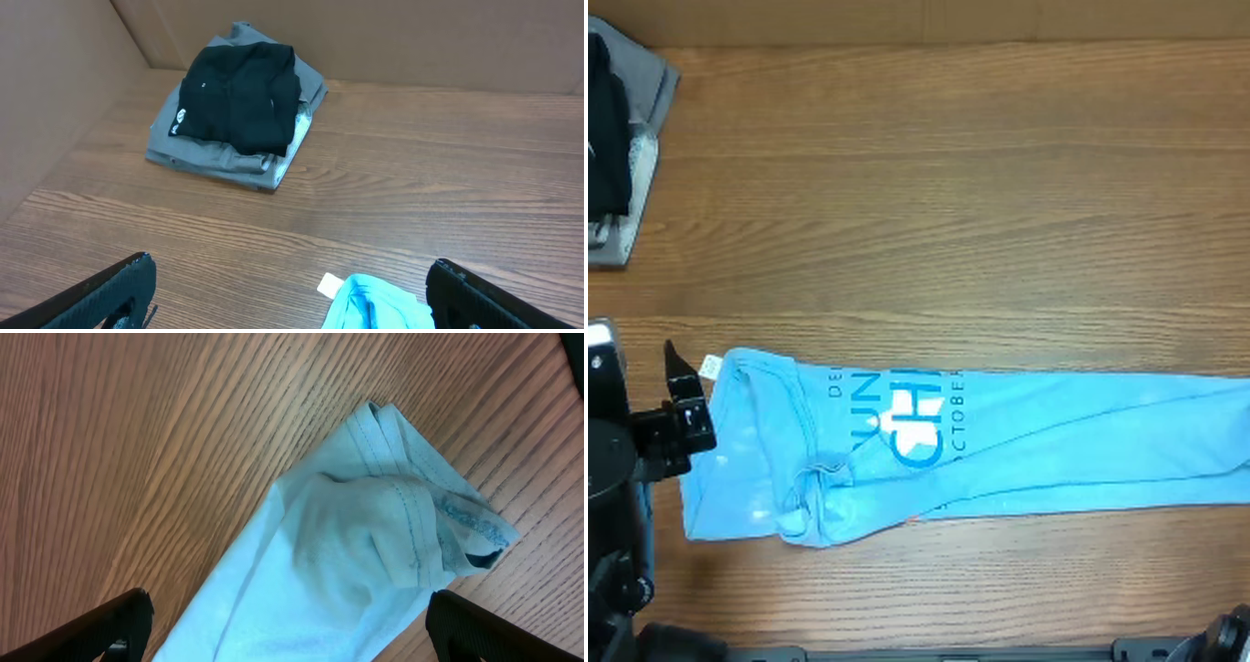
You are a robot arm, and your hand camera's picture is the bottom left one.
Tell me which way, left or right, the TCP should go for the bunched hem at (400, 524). right
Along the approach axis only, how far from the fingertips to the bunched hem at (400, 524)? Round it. 7 cm
